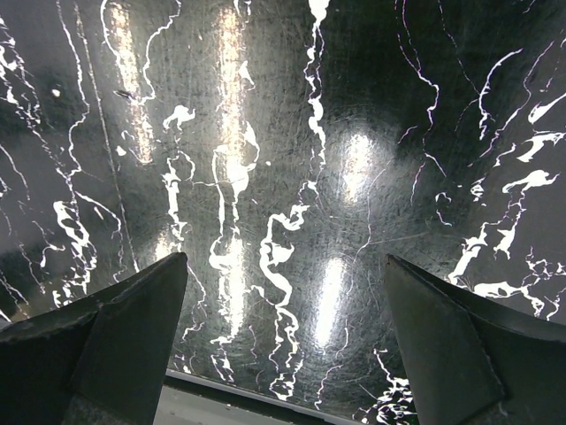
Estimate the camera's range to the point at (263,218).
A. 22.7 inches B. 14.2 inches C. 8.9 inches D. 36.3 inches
C. 8.9 inches
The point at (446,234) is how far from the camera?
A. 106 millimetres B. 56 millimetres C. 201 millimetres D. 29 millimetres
C. 201 millimetres
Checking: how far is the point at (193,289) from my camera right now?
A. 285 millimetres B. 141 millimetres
A. 285 millimetres
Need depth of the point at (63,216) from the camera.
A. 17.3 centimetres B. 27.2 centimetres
B. 27.2 centimetres
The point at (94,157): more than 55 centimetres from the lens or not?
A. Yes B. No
B. No
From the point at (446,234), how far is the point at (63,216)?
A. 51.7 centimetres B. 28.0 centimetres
B. 28.0 centimetres
